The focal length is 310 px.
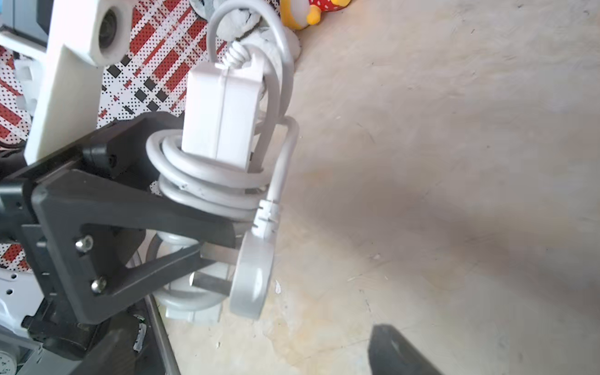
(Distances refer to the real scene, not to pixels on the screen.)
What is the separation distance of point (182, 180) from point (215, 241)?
0.029 metres

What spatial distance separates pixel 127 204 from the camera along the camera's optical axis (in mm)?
118

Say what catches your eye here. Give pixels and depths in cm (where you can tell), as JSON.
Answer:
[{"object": "cord", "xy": [287, 64]}, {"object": "strip", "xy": [218, 113], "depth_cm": 12.4}]

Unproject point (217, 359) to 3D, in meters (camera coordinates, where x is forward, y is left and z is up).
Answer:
(0.350, 0.097, -0.186)

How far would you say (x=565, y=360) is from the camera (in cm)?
22.4

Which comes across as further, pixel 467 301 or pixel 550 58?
pixel 550 58

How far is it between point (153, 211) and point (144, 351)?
14.83 inches

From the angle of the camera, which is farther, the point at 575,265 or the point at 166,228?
the point at 575,265

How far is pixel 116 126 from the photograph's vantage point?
163 millimetres

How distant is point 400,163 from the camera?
37.2cm

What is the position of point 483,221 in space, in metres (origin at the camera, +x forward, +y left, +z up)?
(0.293, -0.151, -0.027)

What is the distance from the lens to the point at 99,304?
12.8 cm

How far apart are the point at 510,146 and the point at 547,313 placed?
0.140 m

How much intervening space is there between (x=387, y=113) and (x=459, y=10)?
177 mm

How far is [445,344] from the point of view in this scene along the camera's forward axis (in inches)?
10.13

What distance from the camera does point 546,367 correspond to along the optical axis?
0.226 meters

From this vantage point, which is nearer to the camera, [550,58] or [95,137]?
[95,137]

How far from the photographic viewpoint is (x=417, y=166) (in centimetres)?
35.6
